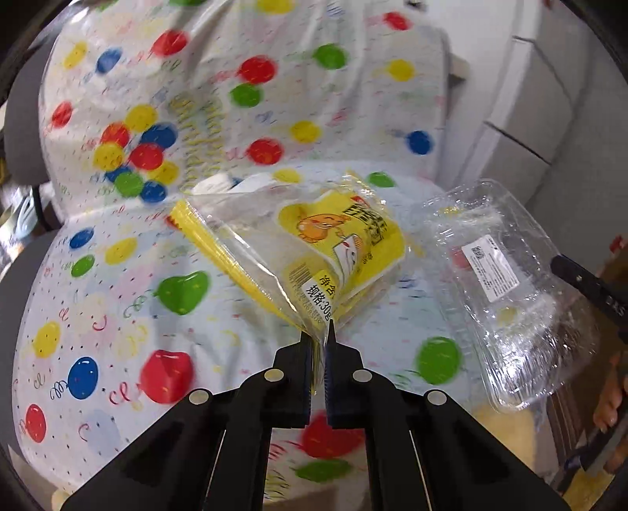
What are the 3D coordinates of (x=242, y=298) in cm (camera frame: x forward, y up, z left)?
(18.3, -2.5, 5.8)

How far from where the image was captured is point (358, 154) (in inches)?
14.29

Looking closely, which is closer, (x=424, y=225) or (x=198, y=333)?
(x=198, y=333)

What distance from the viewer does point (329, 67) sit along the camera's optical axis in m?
0.250

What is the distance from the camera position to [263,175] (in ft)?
1.058

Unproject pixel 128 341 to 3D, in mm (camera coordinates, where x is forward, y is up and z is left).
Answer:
(140, -57, 147)

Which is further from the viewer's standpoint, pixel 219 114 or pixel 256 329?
pixel 219 114

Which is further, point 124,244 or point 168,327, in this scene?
point 124,244

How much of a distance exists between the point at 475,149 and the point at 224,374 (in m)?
0.637

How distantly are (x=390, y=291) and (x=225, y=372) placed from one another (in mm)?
160

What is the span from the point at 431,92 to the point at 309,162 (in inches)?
9.99

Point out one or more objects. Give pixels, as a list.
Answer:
- yellow snack wrapper (314, 251)

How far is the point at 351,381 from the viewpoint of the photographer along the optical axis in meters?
0.072

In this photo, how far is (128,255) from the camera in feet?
0.652

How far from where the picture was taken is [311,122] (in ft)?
1.002

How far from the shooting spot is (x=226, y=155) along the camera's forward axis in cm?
30.1

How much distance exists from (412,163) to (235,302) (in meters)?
0.382

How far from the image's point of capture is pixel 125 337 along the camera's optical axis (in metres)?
0.142
